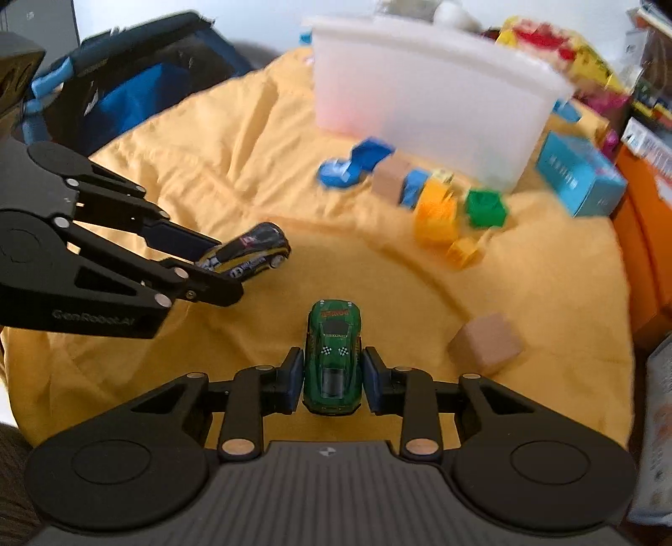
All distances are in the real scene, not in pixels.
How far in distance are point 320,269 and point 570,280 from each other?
0.213 metres

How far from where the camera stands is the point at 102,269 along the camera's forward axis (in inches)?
3.64

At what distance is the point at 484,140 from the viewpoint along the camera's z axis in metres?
0.255

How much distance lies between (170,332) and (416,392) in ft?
0.528

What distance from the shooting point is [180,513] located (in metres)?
0.037

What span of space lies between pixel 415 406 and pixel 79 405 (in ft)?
0.662

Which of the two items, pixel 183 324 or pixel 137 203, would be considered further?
pixel 183 324

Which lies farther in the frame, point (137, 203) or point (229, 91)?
point (229, 91)

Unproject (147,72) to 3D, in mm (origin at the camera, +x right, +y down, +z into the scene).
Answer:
(-434, -489, 504)

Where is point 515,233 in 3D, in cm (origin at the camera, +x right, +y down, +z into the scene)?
(16.6, -4.6, 25.0)

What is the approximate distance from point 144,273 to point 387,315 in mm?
143

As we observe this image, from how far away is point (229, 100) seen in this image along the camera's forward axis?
37.7 centimetres

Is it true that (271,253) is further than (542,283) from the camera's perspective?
No

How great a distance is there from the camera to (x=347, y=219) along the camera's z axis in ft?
0.810

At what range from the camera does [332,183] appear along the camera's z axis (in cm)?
27.3

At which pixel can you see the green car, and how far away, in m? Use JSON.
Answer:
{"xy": [332, 356], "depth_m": 0.126}

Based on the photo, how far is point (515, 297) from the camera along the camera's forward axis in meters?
0.204

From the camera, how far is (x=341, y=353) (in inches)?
5.00
